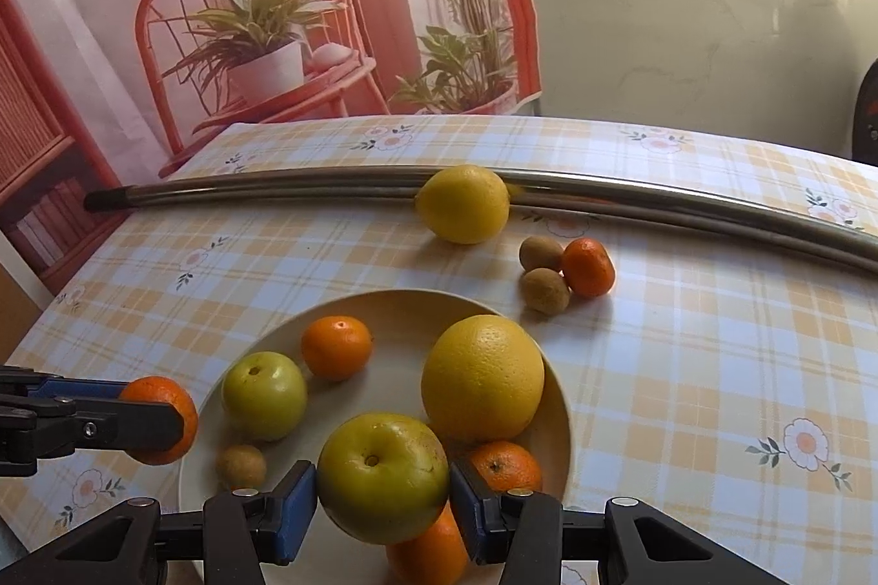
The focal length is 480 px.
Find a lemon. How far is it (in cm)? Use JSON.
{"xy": [462, 203], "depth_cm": 29.6}
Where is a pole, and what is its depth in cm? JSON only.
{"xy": [290, 187], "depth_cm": 41.9}
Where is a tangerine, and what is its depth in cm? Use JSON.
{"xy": [588, 266], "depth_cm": 25.3}
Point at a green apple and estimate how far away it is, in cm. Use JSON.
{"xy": [383, 476], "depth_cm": 13.1}
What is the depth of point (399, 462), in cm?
13.2
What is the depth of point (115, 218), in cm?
69.4
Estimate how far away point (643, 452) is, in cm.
20.7
